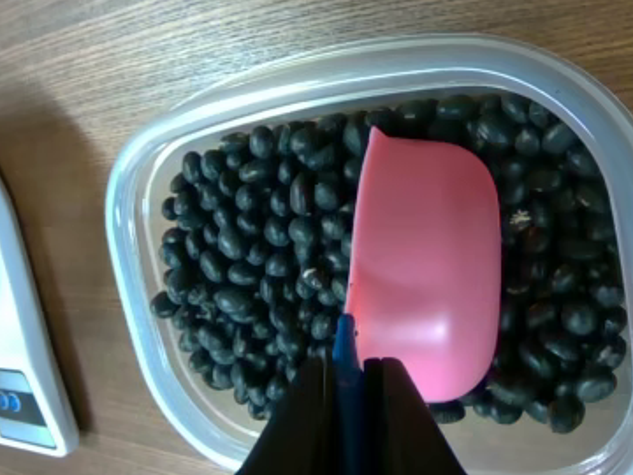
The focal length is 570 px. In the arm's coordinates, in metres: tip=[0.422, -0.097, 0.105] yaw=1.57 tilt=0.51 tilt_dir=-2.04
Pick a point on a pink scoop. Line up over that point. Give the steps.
Pink scoop: pixel (424, 268)
Going straight down, the gripper lands at: (442, 287)
Gap right in the image ≈ -0.004 m
Gap up in the image ≈ 0.005 m
Image right, in the arm's axes = (cos(yaw), sin(yaw)) = (cos(1.57), sin(1.57)) = (0.001, 1.000)
Image up, in the arm's axes = (-sin(yaw), cos(yaw)) = (-1.000, 0.001)
Move = gap right × image right + gap up × image up = -0.004 × (0.001, 1.000) + 0.005 × (-1.000, 0.001) = (-0.005, -0.004) m
Target = tip + move = (0.422, -0.097) + (-0.005, -0.004) = (0.417, -0.101) m
Length of the move = √((-0.005)² + (-0.004)²) = 0.006 m
Lined up to begin with (within 0.02 m)? 0.006 < 0.02, so yes
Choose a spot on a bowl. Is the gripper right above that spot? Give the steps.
Bowl: pixel (373, 73)
Going straight down, the gripper lands at: (442, 287)
Gap right in the image ≈ -0.017 m
Gap up in the image ≈ 0.050 m
Image right, in the arm's axes = (cos(yaw), sin(yaw)) = (cos(1.57), sin(1.57)) = (0.001, 1.000)
Image up, in the arm's axes = (-sin(yaw), cos(yaw)) = (-1.000, 0.001)
Move = gap right × image right + gap up × image up = -0.017 × (0.001, 1.000) + 0.050 × (-1.000, 0.001) = (-0.050, -0.017) m
Target = tip + move = (0.422, -0.097) + (-0.050, -0.017) = (0.372, -0.114) m
Length of the move = √((-0.050)² + (-0.017)²) = 0.053 m
Lined up (within 0.02 m)? 0.053 ≥ 0.02, so no
